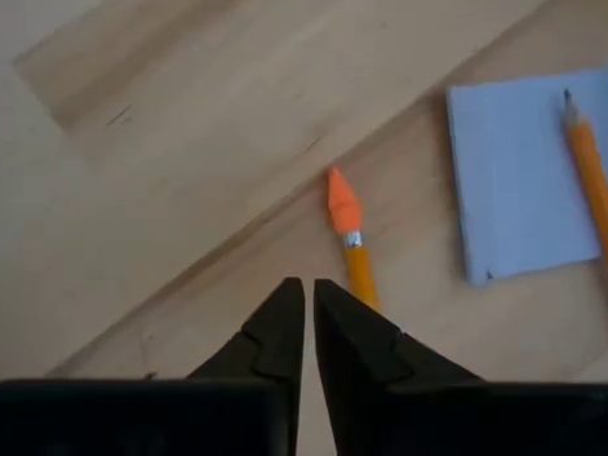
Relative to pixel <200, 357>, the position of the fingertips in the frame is higher.
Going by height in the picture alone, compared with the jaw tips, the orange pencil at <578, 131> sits higher.
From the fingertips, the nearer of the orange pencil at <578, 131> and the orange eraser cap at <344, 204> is the orange eraser cap.
